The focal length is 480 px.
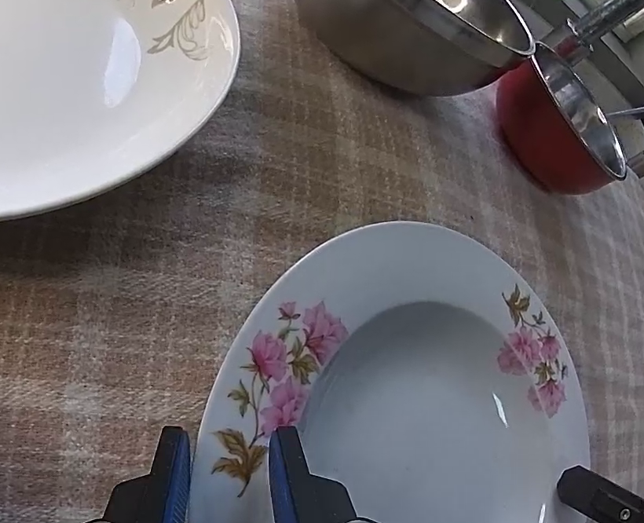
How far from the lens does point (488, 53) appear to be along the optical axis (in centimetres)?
19.9

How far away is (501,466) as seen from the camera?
7.66 inches

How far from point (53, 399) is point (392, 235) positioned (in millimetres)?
128

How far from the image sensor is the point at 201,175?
176mm

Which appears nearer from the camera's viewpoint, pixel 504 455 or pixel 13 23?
pixel 13 23

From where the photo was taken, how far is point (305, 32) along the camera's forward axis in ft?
0.795

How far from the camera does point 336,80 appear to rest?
237 millimetres

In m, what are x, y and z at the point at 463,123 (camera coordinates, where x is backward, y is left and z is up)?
(-0.290, -0.092, 0.087)

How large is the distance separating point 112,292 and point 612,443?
13.27 inches

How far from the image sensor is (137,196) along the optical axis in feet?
0.526

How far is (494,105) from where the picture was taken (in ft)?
1.083

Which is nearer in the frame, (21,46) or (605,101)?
(21,46)

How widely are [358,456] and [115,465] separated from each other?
0.083 m

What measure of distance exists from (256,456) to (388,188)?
0.141m

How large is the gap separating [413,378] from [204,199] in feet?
0.346

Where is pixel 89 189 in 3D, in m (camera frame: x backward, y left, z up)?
(-0.118, 0.061, 0.020)

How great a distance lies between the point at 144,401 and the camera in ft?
0.450

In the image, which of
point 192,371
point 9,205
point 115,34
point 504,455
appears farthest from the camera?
point 504,455

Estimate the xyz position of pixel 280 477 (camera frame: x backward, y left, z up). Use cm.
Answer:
(-9.7, 0.8, -4.6)

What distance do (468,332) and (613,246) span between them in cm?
28.0

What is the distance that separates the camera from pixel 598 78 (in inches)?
22.43

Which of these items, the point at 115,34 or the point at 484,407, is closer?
the point at 115,34

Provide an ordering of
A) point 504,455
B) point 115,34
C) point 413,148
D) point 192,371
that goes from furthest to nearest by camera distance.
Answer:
point 413,148
point 504,455
point 115,34
point 192,371
